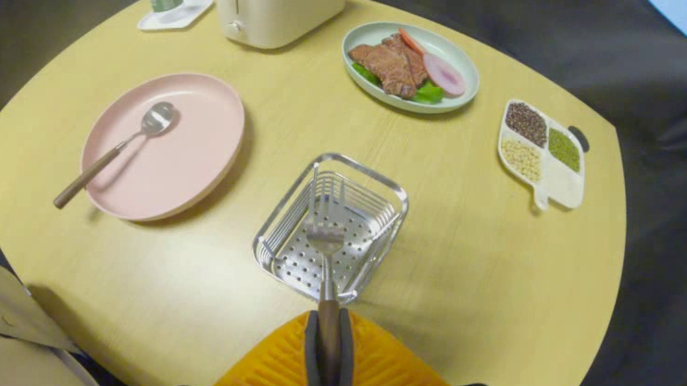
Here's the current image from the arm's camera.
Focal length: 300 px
the spot at pixel <540, 289> distance to camera (centimeters): 29.7
the yellow table at <476, 286> observed depth (centimeters): 29.4
the spot at pixel <145, 357> camera range (centimeters): 22.6
point-to-point distance the yellow table at <476, 286>–the spoon at <119, 153> (centimeters): 44.2
camera depth of the pink plate at <198, 147> (centimeters): 32.0
viewer distance to the spoon at <119, 153> (centimeters): 28.3
